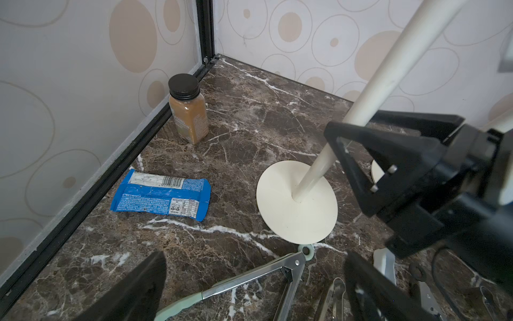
In the gripper's forward direction, the gap from the tips to the small brown jar measures 206 mm.
In the gripper's forward direction, the gap from the tips to the blue wrapper measures 153 mm.
For a straight-on approach to the small brown jar, shift the end effector 98 mm left and 45 mm up.
